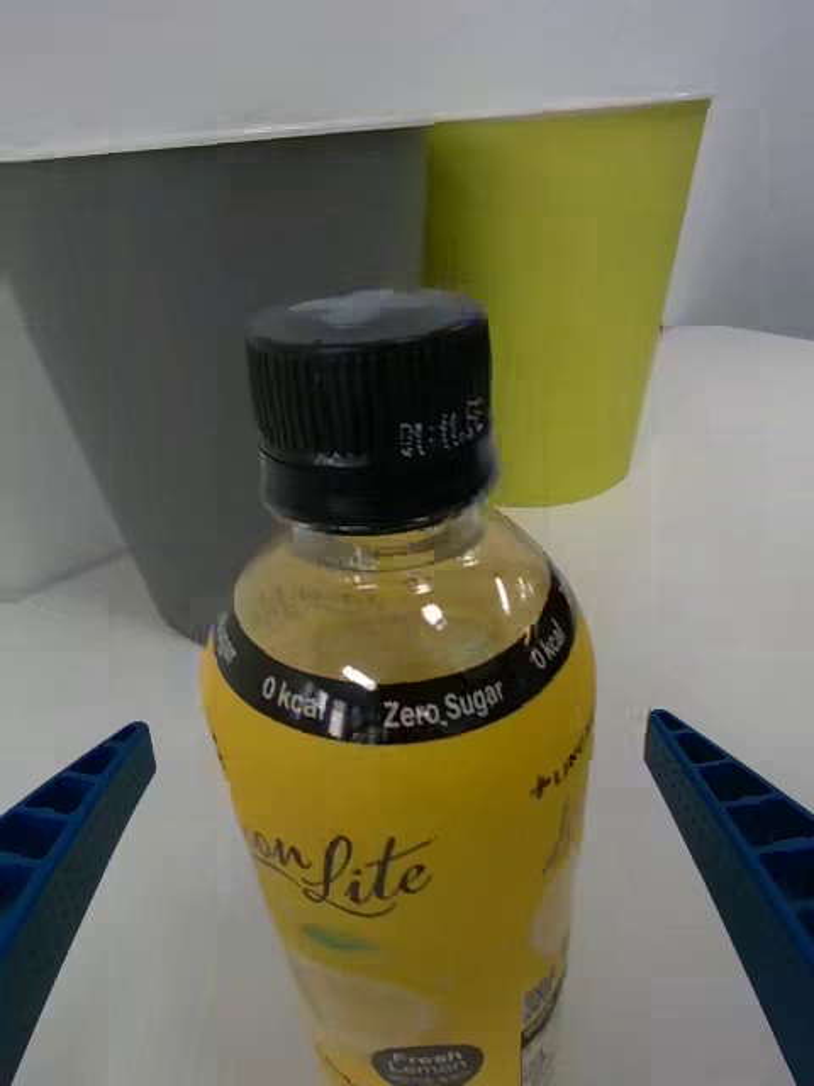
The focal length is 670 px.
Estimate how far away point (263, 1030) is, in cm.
19.9
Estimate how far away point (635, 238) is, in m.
0.364
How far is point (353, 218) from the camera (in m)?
0.246
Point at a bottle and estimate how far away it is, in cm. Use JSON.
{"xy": [402, 722], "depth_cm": 8.1}
